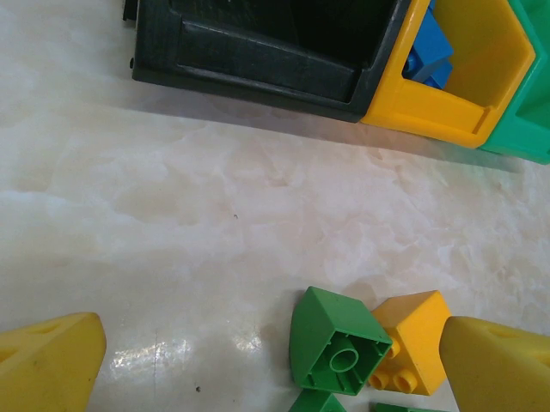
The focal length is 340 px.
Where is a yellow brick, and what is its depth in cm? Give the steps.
Position in the image: (413, 319)
Edge pixels: (407, 392), (412, 294)
Apparent span = sqrt((412 - 407)^2 + (392 - 294)^2) = 98 px
Actual span ≈ 4.7 cm
Depth = focal length * actual span / apparent span = 340 * 4.7 / 98 = 16.3 cm
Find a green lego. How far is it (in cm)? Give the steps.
Position in the image: (339, 342)
Edge pixels: (290, 332), (382, 359)
Apparent span = sqrt((382 - 290)^2 + (359 - 332)^2) = 96 px
Actual span ≈ 4.0 cm
Depth = focal length * actual span / apparent span = 340 * 4.0 / 96 = 14.2 cm
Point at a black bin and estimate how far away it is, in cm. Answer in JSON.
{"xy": [310, 56], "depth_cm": 15.8}
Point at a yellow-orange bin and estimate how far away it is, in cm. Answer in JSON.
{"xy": [493, 56], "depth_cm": 23.4}
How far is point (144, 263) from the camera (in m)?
0.134
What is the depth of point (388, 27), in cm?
16.3
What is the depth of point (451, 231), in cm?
24.4
